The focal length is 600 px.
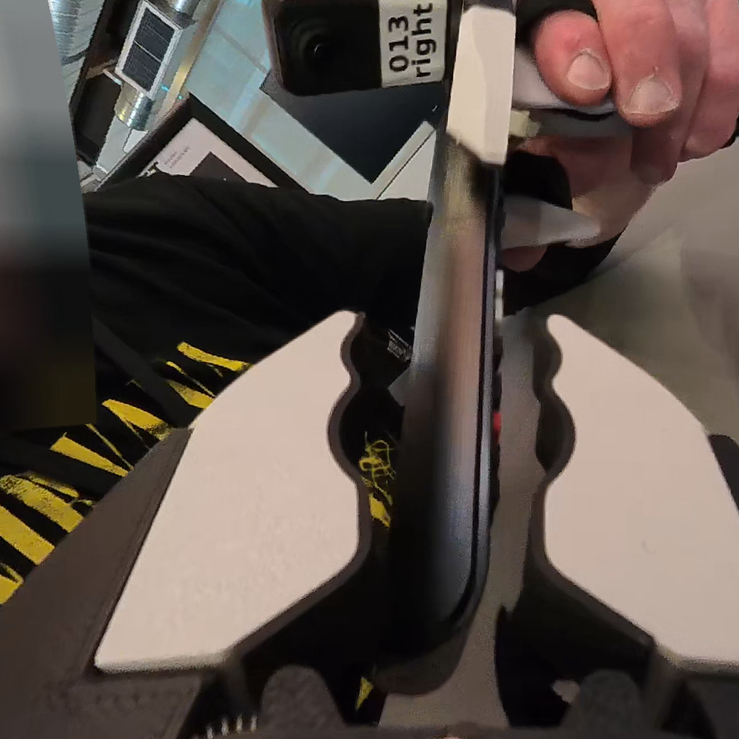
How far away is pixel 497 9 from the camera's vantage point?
17.0 cm

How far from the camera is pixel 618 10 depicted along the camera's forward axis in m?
0.181

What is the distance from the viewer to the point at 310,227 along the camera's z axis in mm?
522

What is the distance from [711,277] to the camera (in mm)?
339

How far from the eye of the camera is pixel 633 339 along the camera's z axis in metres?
0.373

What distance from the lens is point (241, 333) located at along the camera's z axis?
48.6 centimetres

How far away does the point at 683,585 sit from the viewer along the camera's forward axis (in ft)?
0.216

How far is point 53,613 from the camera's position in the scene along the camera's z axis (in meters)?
0.072
